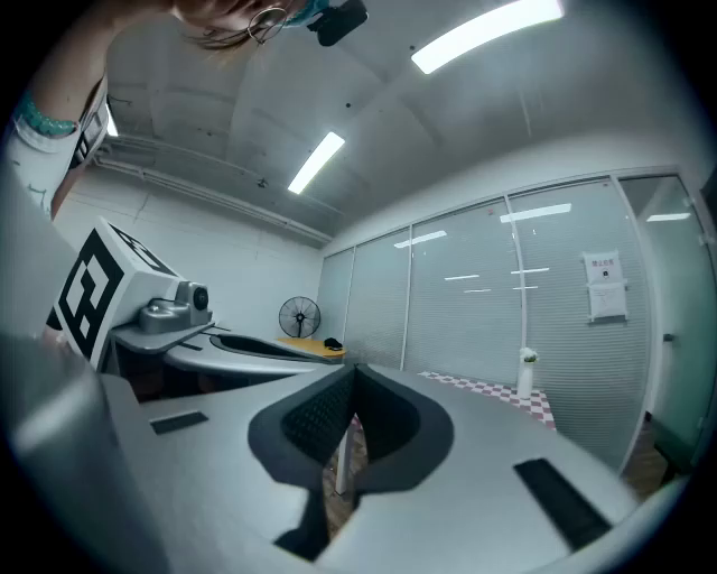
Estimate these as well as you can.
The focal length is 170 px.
Is the gap between the camera and pixel <387, 238> smaller than 3 m? Write 1 for yes and 0 for no.
Answer: 1
How far is pixel <389, 164> located from pixel <331, 277>?
Answer: roughly 2.21 m
In this picture, how far from the camera is pixel <331, 277>?
Answer: roughly 3.11 m
camera to pixel <417, 281> longer than camera to pixel <389, 164>? Write 1 for yes and 0 for no.
Answer: 0
How far into the scene is pixel <223, 322>, counting from the camera?
Answer: roughly 2.36 m
Which is closer to where the photo was taken from, pixel <484, 294> or pixel <224, 258>?
Answer: pixel <484, 294>
Estimate, in the real 3D scene, the distance from pixel <223, 322> to pixel <484, 294>.
Answer: roughly 3.58 m
